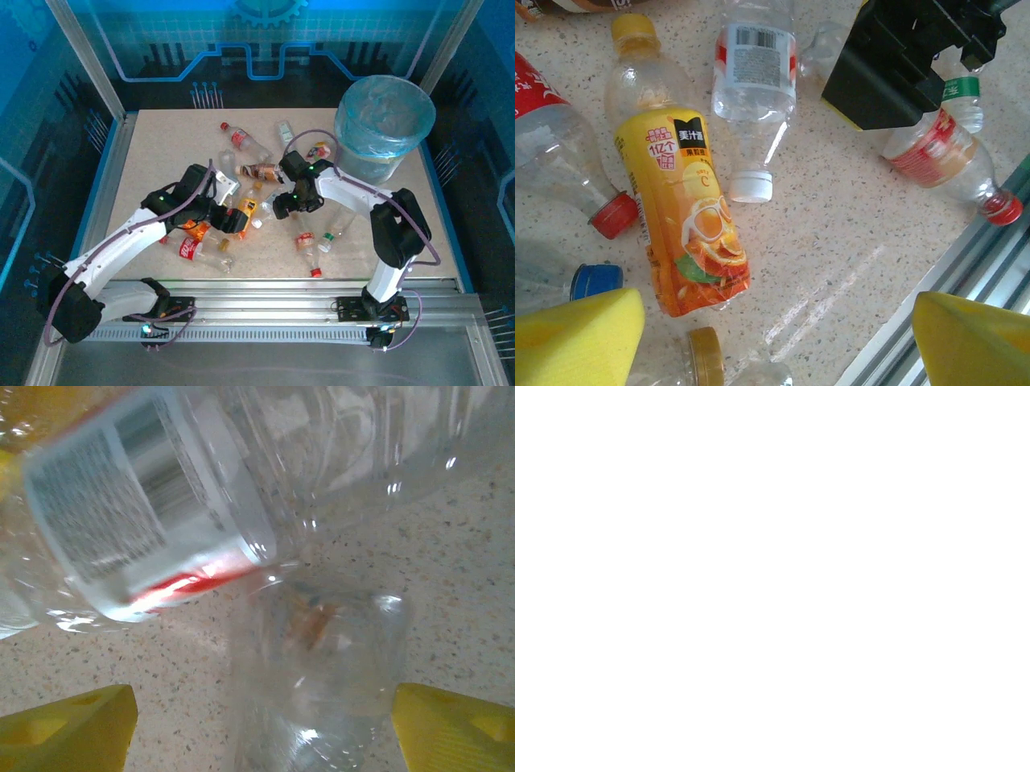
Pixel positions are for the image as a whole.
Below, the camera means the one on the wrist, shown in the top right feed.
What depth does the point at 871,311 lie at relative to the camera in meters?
0.275

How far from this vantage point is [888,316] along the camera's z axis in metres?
0.278

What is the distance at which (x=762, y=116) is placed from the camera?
226 millimetres

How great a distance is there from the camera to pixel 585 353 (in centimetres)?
6.8

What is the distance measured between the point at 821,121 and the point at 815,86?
1.38 inches

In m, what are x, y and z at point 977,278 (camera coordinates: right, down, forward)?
(0.205, 0.086, 0.310)

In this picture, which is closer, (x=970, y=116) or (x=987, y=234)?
(x=970, y=116)

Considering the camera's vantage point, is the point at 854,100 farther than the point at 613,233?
No

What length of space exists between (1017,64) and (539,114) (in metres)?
0.491

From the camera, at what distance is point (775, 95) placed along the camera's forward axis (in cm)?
21.7

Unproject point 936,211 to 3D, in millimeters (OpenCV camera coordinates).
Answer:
(163, 18, 310)

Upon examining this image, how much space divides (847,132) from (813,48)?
3.47 inches

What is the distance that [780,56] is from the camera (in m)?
0.220

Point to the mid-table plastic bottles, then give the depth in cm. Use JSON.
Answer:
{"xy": [688, 217], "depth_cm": 18.7}

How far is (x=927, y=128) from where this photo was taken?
9.73 inches

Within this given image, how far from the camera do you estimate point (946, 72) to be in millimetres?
303

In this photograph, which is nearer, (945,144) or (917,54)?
(917,54)

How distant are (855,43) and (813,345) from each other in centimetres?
22.4
